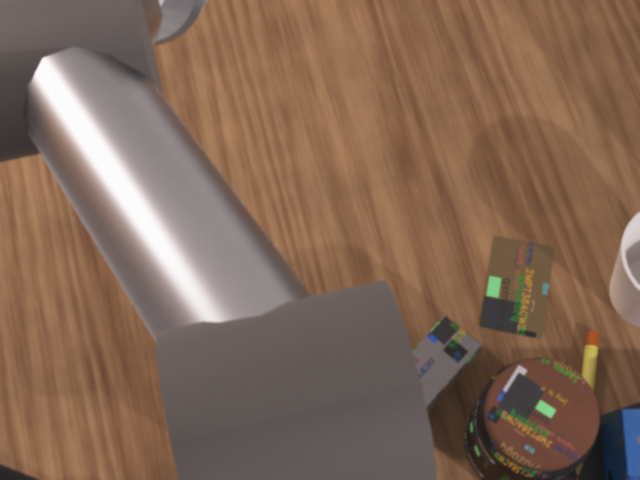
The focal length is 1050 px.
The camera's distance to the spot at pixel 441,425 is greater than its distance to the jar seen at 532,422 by 0.123 m.
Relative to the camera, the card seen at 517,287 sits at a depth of 0.915 m.
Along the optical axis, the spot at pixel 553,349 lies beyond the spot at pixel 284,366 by 0.540 m.
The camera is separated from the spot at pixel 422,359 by 0.849 m.
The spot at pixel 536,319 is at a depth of 0.904 m.
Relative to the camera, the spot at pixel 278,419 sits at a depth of 0.350 m.
